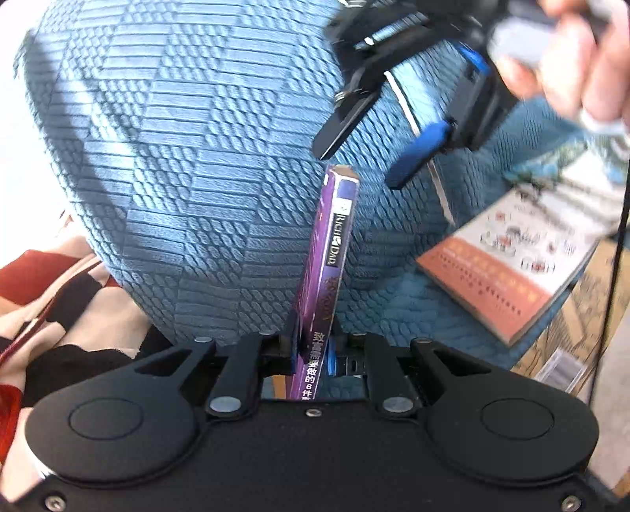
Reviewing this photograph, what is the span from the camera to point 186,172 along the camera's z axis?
242 millimetres

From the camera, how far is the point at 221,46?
20.9 cm

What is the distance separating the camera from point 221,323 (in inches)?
11.37

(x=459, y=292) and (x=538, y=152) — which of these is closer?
(x=459, y=292)

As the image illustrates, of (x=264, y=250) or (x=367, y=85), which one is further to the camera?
(x=264, y=250)

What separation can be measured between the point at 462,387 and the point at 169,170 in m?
0.264

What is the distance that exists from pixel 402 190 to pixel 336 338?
0.218m

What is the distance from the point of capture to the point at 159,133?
22.4 centimetres

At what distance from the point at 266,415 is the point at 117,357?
24.2cm

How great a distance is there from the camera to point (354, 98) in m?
0.125

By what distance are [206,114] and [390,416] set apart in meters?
0.256

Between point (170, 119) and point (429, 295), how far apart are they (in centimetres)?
29.1

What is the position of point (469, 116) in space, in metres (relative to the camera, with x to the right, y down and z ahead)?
(0.087, -0.076, 0.138)

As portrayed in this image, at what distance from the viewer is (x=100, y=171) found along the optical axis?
8.58 inches

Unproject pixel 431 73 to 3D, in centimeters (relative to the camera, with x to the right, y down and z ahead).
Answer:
(11.2, -17.2, 23.4)

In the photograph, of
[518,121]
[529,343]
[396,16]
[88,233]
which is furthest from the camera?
[518,121]

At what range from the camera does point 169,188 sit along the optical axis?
24.2 cm

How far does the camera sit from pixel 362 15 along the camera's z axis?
0.330ft

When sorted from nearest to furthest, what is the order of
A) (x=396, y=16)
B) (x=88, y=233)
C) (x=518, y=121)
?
(x=396, y=16) < (x=88, y=233) < (x=518, y=121)

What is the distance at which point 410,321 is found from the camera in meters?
0.262

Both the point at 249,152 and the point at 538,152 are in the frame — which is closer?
the point at 249,152

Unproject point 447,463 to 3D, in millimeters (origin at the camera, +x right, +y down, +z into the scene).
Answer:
(25, 40, 41)

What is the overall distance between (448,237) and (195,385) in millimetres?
304
